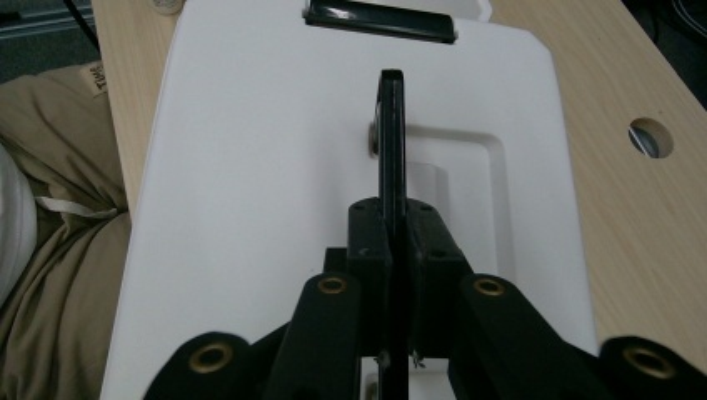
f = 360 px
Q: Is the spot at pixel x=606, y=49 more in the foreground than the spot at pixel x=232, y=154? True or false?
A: false
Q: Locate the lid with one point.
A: x=250, y=167
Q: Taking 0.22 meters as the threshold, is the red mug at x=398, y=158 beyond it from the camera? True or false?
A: not in view
